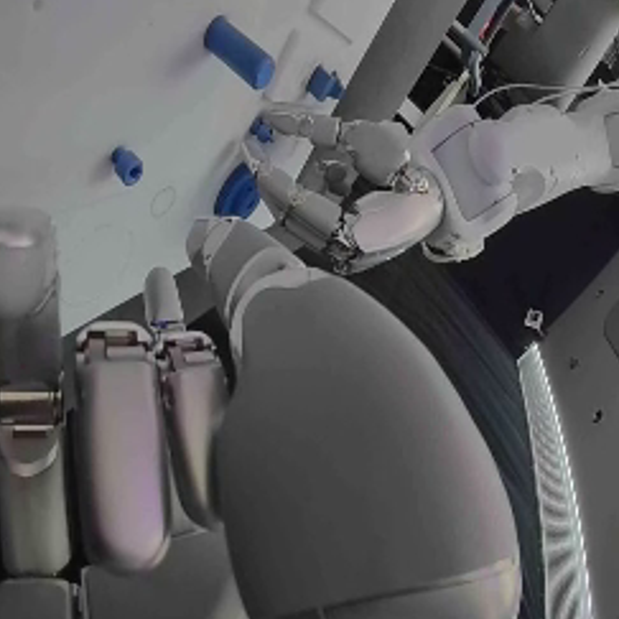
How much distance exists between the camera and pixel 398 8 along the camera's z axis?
14.42 inches

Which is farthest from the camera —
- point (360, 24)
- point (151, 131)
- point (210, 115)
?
point (360, 24)

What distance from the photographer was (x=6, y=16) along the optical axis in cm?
6.3

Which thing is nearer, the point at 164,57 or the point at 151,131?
the point at 164,57

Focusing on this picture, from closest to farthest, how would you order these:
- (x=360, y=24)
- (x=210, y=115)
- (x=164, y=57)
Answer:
(x=164, y=57) < (x=210, y=115) < (x=360, y=24)

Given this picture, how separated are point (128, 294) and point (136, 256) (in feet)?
0.121

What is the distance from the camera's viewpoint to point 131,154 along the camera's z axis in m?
0.144

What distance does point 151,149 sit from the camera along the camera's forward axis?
16.9cm

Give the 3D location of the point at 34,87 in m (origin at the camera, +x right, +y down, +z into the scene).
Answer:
(-0.096, -0.066, 0.087)

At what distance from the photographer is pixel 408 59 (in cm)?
53.6

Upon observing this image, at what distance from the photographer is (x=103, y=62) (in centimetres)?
10.8

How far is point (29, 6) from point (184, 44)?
0.081 m

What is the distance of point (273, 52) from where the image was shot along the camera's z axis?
224 millimetres

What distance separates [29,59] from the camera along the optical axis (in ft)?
0.261

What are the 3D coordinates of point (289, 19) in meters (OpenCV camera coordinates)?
(-0.009, -0.165, 0.212)

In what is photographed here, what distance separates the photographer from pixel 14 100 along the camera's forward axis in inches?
3.24

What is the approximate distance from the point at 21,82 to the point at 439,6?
2.025ft

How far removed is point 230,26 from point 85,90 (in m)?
0.077

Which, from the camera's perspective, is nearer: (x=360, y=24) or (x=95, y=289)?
(x=95, y=289)

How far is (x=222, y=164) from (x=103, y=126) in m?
0.144

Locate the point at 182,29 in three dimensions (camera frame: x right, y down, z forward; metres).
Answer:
(-0.056, -0.106, 0.133)

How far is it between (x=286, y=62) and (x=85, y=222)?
0.172 m

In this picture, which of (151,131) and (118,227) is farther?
(118,227)
